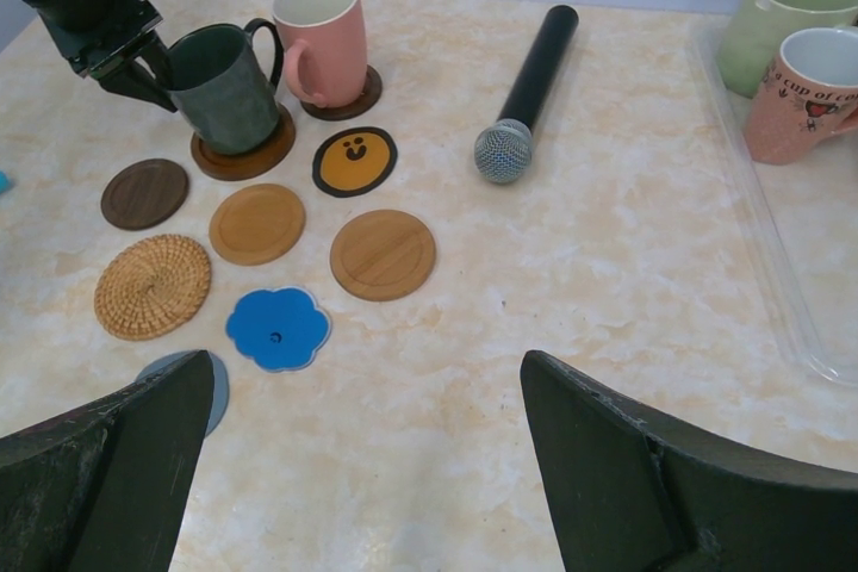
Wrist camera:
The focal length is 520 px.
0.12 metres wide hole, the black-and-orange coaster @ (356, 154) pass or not yes
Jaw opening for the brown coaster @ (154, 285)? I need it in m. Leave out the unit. 0.107
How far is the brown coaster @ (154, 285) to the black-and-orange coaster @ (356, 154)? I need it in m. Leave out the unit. 0.226
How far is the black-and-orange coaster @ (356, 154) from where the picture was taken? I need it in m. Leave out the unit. 0.507
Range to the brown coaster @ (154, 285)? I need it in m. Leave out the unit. 0.455
